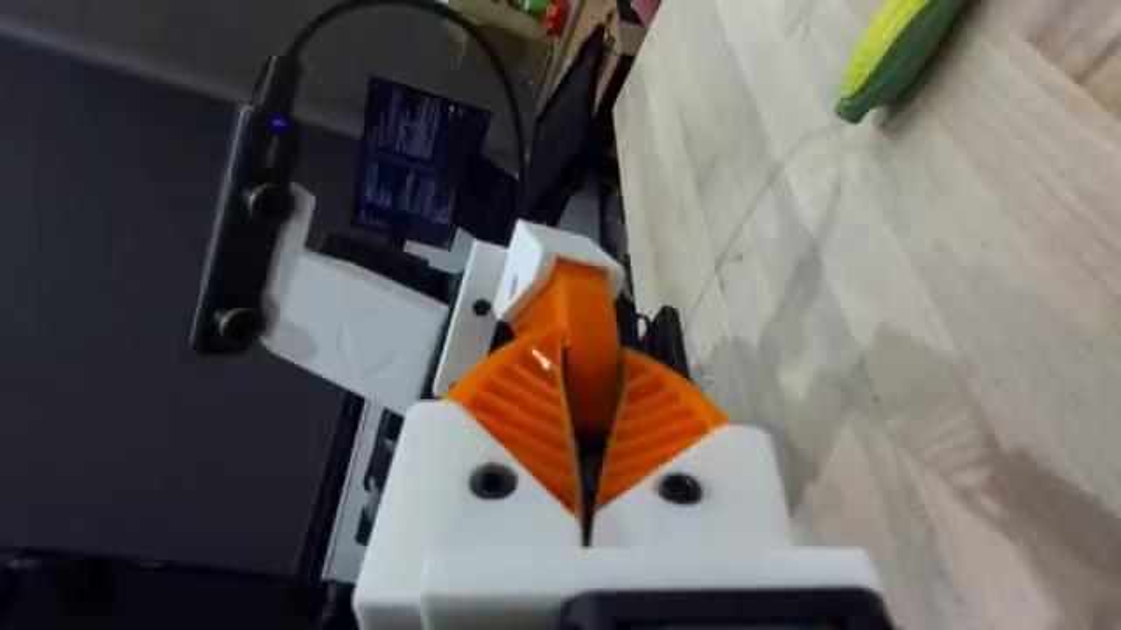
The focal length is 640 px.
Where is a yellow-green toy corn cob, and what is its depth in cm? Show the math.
Location: (902, 49)
Edges: (863, 35), (922, 72)
Size in the image = √((922 − 863)² + (72 − 35)²) = 70 px
Physical size ≈ 3.4 cm
Depth = focal length × physical size / size in the image = 640 × 3.4 / 70 = 31.1 cm
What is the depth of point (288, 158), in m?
0.318
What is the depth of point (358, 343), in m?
0.309
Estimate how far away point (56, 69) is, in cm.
291.1
